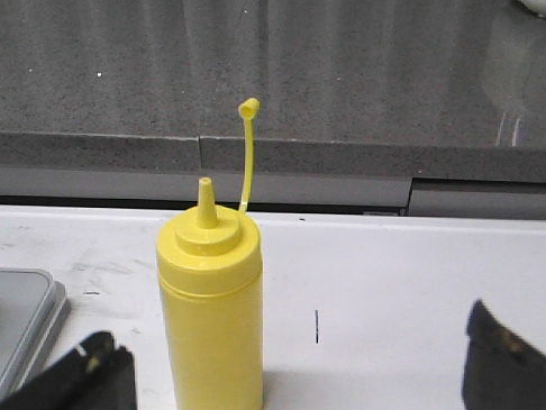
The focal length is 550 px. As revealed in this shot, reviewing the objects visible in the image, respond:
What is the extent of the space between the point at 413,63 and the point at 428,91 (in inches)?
3.48

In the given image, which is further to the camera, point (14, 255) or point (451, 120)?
point (451, 120)

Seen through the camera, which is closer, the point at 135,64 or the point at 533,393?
the point at 533,393

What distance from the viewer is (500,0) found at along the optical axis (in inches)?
37.66

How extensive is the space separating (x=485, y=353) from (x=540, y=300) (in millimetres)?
466

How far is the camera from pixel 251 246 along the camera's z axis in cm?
31.3

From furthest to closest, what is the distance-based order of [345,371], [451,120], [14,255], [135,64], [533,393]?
[135,64]
[451,120]
[14,255]
[345,371]
[533,393]

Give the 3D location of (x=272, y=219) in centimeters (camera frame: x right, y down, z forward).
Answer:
(-0.1, 1.6, 60.4)

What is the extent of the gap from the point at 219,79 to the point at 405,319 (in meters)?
0.364

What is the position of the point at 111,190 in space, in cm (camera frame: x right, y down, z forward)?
(-17.4, -1.6, 60.3)

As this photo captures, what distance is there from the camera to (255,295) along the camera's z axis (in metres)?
0.326

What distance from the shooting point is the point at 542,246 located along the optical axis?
57.0 cm

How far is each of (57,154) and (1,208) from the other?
104 mm

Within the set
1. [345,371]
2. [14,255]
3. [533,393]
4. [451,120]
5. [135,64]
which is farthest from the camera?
[135,64]

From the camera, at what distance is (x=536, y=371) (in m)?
0.083

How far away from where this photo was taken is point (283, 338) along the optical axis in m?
0.468

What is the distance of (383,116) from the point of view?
599 millimetres

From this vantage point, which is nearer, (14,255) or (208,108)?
(14,255)

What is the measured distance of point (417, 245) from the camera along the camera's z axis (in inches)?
22.46

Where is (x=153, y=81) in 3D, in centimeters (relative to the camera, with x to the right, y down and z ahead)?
(-14.2, -14.7, 66.6)

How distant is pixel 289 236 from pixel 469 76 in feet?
1.043

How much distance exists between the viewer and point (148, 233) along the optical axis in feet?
1.911

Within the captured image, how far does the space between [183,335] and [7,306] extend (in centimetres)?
19.7
